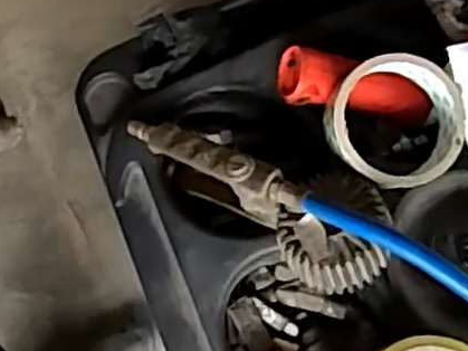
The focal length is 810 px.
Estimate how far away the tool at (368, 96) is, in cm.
58.1
